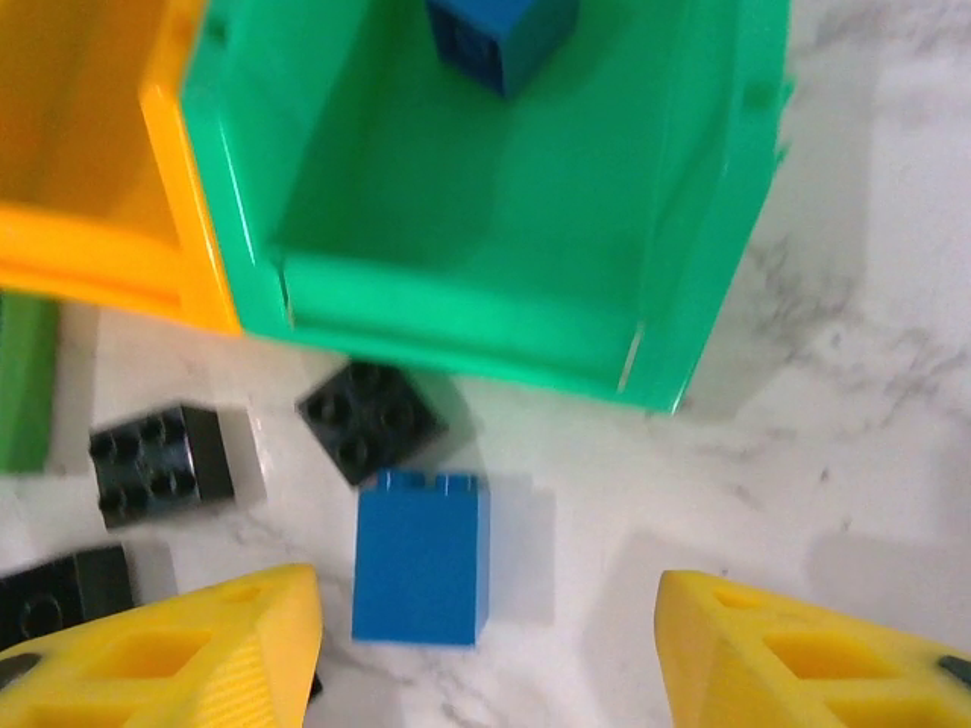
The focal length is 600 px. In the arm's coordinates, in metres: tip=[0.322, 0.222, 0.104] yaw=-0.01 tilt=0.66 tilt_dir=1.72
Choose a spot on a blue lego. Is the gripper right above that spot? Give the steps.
Blue lego: pixel (422, 534)
Spot straight below the gripper: (526, 552)
Offset right in the image ≈ -0.024 m
Offset up in the image ≈ 0.007 m
Image right, in the arm's axes = (cos(yaw), sin(yaw)) = (cos(-0.01), sin(-0.01)) = (1.000, -0.010)
Image up, in the arm's axes = (-sin(yaw), cos(yaw)) = (0.010, 1.000)
Move = offset right × image right + offset up × image up = -0.024 × (1.000, -0.010) + 0.007 × (0.010, 1.000) = (-0.024, 0.007) m
Target = tip + move = (0.322, 0.222) + (-0.024, 0.007) = (0.298, 0.229) m
Distance to move = √((-0.024)² + 0.007²) = 0.025 m
Lined up (within 0.02 m)? 0.025 ≥ 0.02, so no
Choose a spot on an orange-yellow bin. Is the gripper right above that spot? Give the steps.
Orange-yellow bin: pixel (106, 226)
Spot straight below the gripper: (526, 552)
Offset right in the image ≈ -0.110 m
Offset up in the image ≈ 0.087 m
Image right, in the arm's axes = (cos(yaw), sin(yaw)) = (cos(-0.01), sin(-0.01)) = (1.000, -0.010)
Image up, in the arm's axes = (-sin(yaw), cos(yaw)) = (0.010, 1.000)
Move = offset right × image right + offset up × image up = -0.110 × (1.000, -0.010) + 0.087 × (0.010, 1.000) = (-0.109, 0.088) m
Target = tip + move = (0.322, 0.222) + (-0.109, 0.088) = (0.213, 0.310) m
Distance to move = √((-0.109)² + 0.088²) = 0.140 m
Lined up (within 0.02 m)? 0.140 ≥ 0.02, so no
